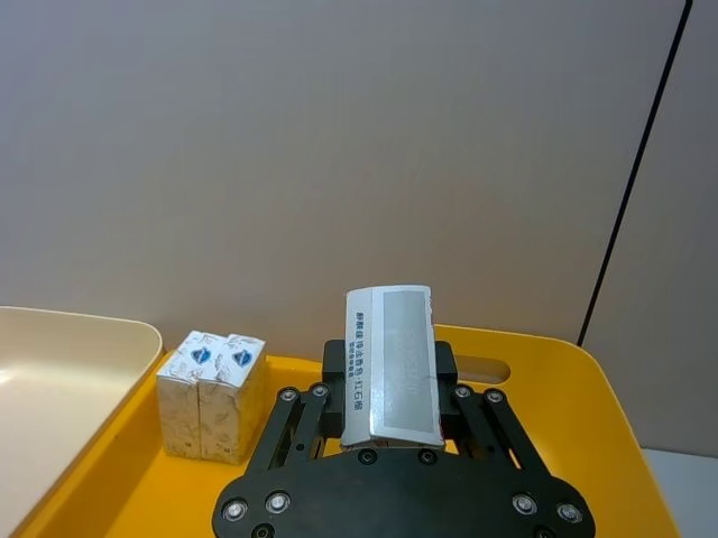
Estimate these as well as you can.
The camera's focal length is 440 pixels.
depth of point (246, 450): 40.2 centimeters
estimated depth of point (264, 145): 34.4 centimeters
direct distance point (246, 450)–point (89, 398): 19.4 centimeters
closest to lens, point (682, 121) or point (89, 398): Point (682, 121)
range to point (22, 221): 41.8 centimeters
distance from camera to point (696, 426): 40.6 centimeters
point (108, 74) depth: 33.6 centimeters
